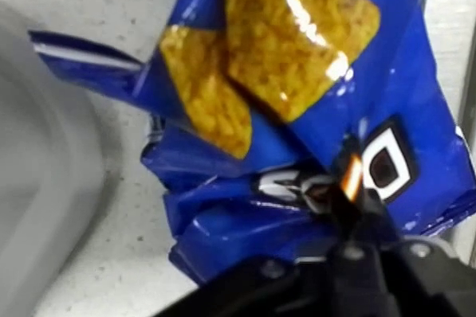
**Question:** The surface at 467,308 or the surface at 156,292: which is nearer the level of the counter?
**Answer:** surface at 156,292

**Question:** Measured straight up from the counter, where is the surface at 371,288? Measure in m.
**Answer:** 0.125

